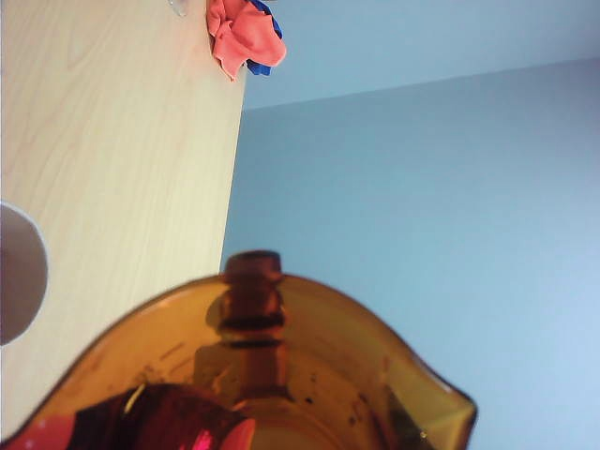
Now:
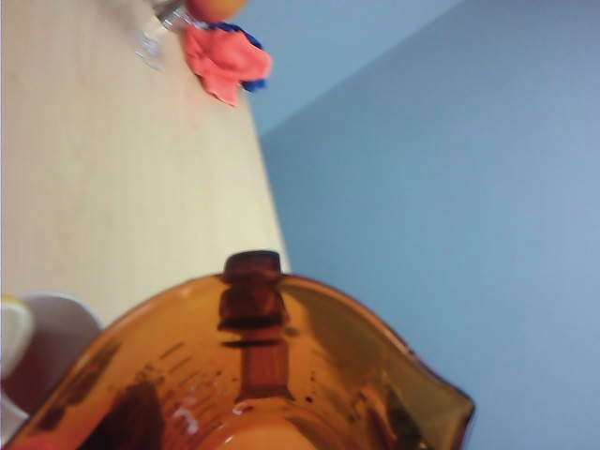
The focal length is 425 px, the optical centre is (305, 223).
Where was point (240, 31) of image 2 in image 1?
[269, 14]
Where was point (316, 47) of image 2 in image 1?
[320, 56]
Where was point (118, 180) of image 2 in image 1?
[100, 107]
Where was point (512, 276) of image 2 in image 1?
[407, 335]
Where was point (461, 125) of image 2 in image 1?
[417, 185]
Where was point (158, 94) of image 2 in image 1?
[169, 37]
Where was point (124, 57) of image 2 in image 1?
out of view
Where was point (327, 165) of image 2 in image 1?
[285, 168]
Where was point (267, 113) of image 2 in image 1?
[248, 95]
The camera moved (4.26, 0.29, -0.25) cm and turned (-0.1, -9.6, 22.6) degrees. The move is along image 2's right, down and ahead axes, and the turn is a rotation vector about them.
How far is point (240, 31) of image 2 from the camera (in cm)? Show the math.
Same point in image 1: (269, 14)
Lens distortion: small
Without the rotation = (269, 14) rotated by (0.1, 9.6, -22.6) degrees = (262, 32)
Disparity in x = 262 - 240 = 22 px
Pixels from centre = 262 - 305 = -43 px
Depth = (focal length · move right - pixels from centre · move ahead) / disparity = (425 · 4.26 - (-43) · (-0.25)) / 22 = (1810.5 - 10.75) / 22 = 1799.75 / 22 = 81.8 cm
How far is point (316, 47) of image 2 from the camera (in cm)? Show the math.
Same point in image 1: (320, 56)
Lens distortion: small
Without the rotation = (320, 56) rotated by (0.1, 9.6, -22.6) degrees = (324, 47)
Disparity in x = 324 - 316 = 8 px, too small to triangulate
Depth by eye ≈ 216.3 cm
